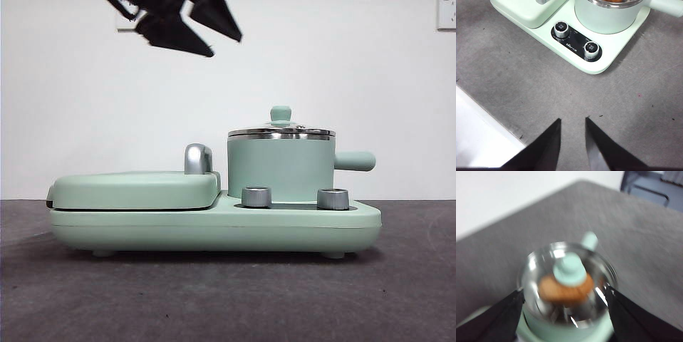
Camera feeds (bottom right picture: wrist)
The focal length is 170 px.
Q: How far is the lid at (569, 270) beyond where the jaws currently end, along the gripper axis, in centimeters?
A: 10.9 cm
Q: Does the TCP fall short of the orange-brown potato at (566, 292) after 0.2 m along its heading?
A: no
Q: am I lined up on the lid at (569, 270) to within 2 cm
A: no
